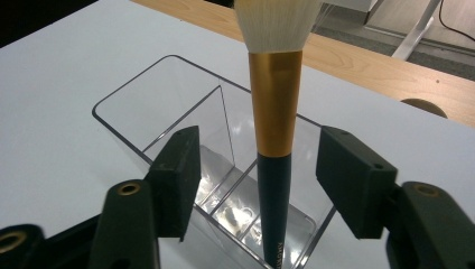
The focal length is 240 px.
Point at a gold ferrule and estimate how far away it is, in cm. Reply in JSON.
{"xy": [275, 67], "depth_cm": 7.3}
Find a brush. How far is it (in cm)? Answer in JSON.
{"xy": [276, 21], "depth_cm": 6.5}
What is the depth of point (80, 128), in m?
0.26
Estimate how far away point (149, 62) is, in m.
0.32
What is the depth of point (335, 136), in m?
0.09
